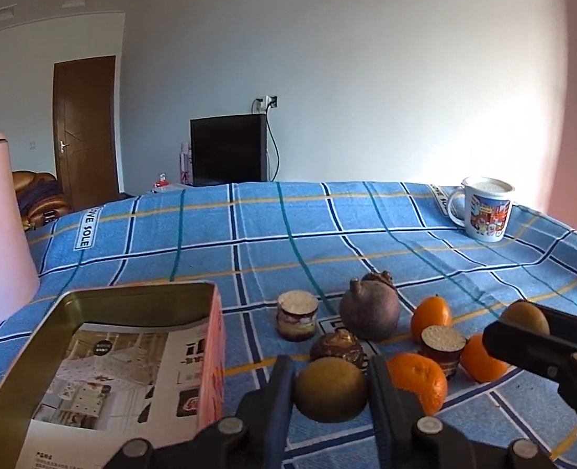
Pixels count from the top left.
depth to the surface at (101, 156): 3.685m
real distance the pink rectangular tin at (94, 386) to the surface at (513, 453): 0.253m
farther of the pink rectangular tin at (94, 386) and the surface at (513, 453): the pink rectangular tin at (94, 386)
